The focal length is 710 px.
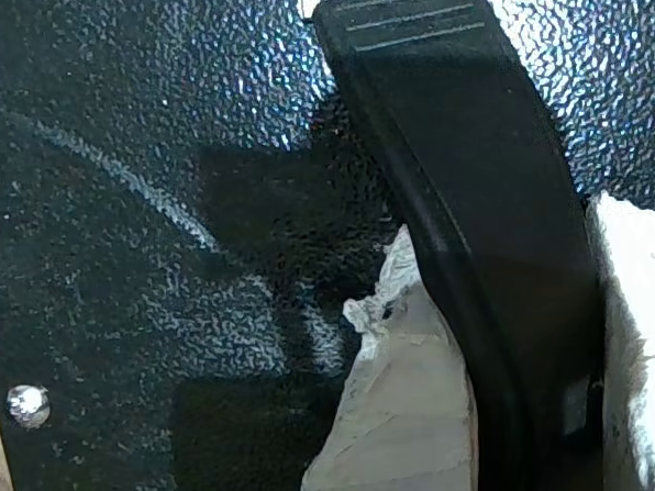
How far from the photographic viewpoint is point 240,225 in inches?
5.57

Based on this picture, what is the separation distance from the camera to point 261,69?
136 mm

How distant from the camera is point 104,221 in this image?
144 millimetres

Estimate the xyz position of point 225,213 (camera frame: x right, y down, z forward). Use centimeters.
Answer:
(-1.8, -0.6, 14.1)

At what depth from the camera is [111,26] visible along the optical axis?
13.8cm

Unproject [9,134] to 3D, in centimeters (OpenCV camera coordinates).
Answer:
(-5.7, -2.0, 14.3)

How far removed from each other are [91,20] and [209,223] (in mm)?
41

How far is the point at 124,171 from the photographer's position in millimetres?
142

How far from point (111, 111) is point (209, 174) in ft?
0.067

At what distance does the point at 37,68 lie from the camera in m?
0.141

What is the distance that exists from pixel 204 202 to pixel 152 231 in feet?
0.038

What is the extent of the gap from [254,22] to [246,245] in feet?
0.135

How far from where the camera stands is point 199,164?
5.52 inches

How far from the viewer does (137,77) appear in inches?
5.46

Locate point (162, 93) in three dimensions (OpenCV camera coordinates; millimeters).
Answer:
(-29, -28, 139)

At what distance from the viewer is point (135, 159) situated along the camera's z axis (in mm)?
141
